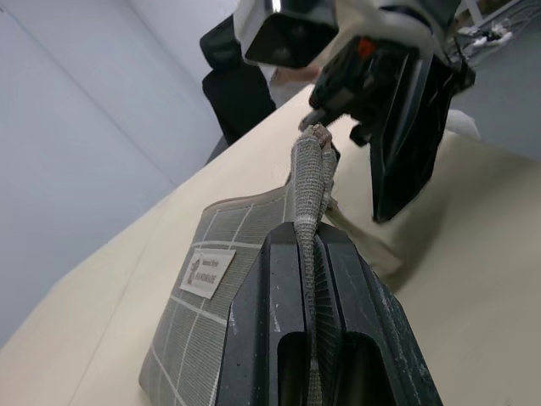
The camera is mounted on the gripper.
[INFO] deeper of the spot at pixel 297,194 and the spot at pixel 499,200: the spot at pixel 499,200
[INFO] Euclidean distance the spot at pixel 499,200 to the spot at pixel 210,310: 0.155 m
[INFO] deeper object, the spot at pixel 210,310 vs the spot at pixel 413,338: the spot at pixel 210,310
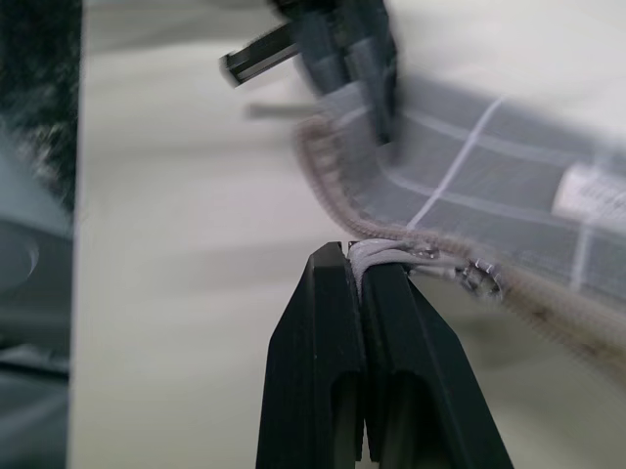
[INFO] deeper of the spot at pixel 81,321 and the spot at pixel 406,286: the spot at pixel 81,321
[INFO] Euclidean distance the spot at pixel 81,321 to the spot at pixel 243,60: 0.127 m
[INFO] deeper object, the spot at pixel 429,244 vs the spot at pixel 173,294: the spot at pixel 173,294
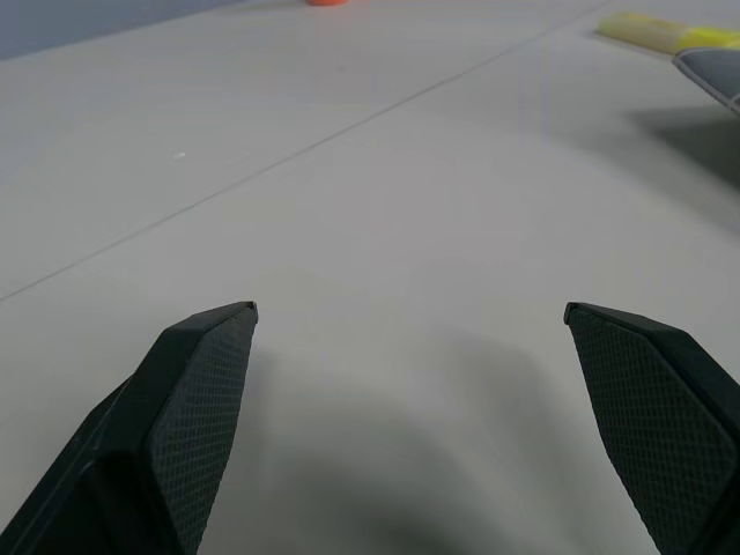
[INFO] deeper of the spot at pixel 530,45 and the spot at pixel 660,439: the spot at pixel 530,45
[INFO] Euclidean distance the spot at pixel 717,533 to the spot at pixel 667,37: 0.374 m
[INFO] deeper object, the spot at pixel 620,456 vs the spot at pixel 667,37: the spot at pixel 667,37
